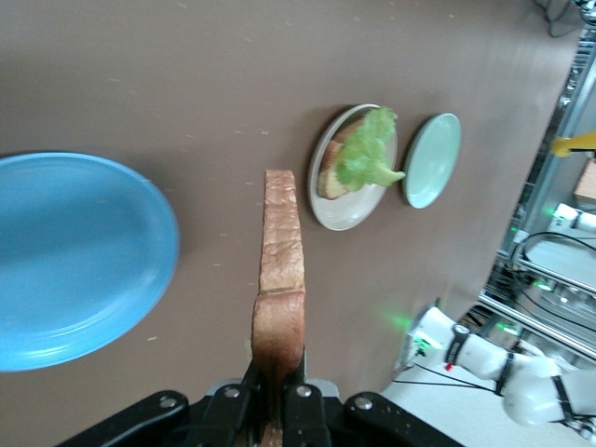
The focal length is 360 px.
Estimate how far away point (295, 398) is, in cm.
11.3
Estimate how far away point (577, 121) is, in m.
1.889
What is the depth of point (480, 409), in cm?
127.7
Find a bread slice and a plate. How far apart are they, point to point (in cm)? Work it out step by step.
Bread slice: at (277, 314), depth ≈ 12.3 cm
Plate: at (89, 228), depth ≈ 32.5 cm
Gap across the image ≈ 18.6 cm
Depth gap = 32.5 − 12.3 = 20.2 cm
Total distance = √(gap across the image² + depth gap²) = √(18.6² + 20.2²) = 27.5 cm
